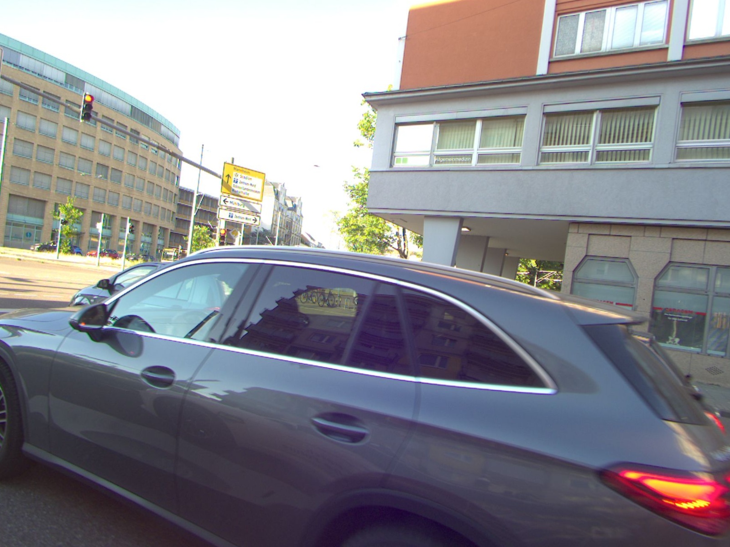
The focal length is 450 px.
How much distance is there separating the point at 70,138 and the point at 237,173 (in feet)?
191

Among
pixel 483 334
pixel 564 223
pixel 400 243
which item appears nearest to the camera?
pixel 483 334

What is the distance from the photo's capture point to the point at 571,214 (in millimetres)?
13512

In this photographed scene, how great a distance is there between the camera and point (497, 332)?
1.65m

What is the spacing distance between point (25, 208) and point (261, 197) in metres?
56.3

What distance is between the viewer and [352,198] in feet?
103

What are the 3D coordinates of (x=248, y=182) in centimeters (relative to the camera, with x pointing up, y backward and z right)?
(403, -2060, -538)

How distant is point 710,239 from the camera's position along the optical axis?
12288 mm

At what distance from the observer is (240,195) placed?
2038cm

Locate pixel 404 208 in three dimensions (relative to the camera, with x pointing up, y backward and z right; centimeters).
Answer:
(217, -1593, 137)

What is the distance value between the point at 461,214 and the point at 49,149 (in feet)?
220

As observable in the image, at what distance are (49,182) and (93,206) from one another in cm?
685

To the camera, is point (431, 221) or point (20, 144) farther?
point (20, 144)

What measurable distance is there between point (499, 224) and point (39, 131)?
67548mm

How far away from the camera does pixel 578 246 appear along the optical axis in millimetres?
13677

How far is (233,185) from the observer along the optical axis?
20111 mm

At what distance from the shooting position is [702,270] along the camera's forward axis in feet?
40.9

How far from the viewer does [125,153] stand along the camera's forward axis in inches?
2818

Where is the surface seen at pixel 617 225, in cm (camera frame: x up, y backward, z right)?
(129, -1325, 719)

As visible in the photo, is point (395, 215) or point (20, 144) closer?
point (395, 215)

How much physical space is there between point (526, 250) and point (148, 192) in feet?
243

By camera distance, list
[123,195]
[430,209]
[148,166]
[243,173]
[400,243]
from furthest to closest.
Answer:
[148,166], [123,195], [400,243], [243,173], [430,209]

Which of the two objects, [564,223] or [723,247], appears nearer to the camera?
[723,247]
